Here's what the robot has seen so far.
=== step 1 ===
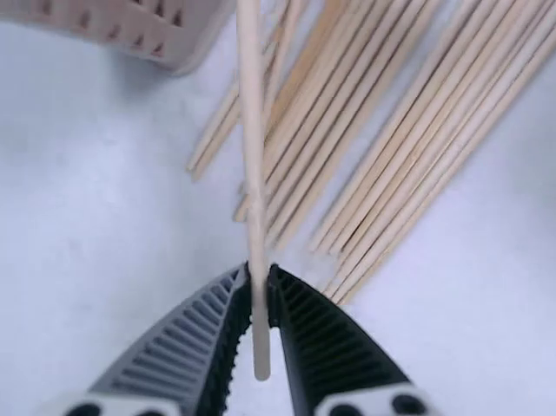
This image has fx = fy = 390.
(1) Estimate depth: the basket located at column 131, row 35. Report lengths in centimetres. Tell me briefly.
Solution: Approximately 15.1 centimeters.
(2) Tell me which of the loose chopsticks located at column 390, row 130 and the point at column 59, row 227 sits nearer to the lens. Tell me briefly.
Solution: The loose chopsticks located at column 390, row 130, it seems.
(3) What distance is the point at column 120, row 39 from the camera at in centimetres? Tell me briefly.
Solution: 14.8 centimeters from the camera.
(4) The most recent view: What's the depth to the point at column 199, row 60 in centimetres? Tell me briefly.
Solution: 20.4 centimeters.
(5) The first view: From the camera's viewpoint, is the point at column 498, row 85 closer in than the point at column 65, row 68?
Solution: yes
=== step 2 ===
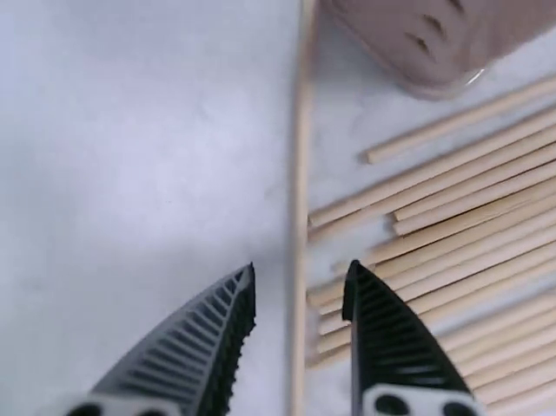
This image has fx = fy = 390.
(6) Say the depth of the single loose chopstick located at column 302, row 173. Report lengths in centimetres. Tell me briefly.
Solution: Around 16.5 centimeters.
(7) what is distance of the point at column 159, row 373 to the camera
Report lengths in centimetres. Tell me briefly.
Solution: The depth is 8.5 centimeters.
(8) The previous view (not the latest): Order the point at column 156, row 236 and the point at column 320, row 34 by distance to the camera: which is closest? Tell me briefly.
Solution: The point at column 320, row 34.
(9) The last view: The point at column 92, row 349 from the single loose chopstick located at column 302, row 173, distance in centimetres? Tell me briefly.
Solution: Approximately 12.6 centimeters.
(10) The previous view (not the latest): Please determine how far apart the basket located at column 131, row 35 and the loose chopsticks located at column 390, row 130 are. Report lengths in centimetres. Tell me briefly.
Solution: My estimate is 12.3 centimeters.
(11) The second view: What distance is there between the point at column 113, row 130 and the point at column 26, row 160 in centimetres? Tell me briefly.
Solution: roughly 4.5 centimeters
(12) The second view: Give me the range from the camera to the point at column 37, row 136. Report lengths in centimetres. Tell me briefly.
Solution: The depth is 17.9 centimeters.
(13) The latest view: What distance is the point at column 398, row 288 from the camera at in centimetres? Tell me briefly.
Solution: Roughly 16.2 centimeters from the viewpoint.
